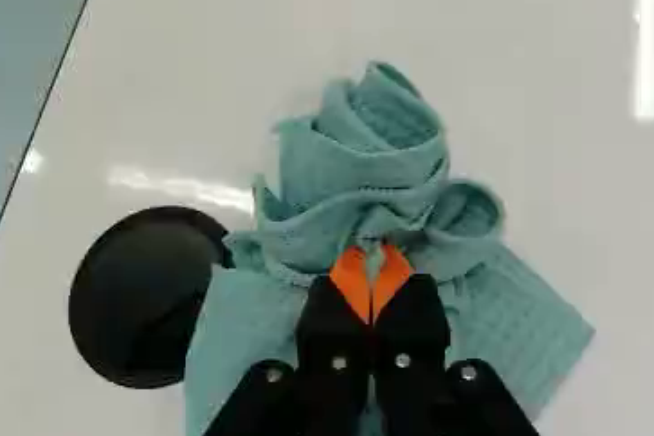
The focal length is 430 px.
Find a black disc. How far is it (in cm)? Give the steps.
Location: (118, 301)
Opposite edges: (106, 378), (179, 205)
Size in pixels = √((179 − 106)² + (378 − 205)²) = 188 px
True size ≈ 8.9 cm
Distance from the camera = focal length × true size ÷ size in pixels = 430 × 8.9 ÷ 188 = 20.4 cm
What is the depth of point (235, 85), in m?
0.248
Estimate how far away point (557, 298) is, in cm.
20.1
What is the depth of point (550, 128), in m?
0.240
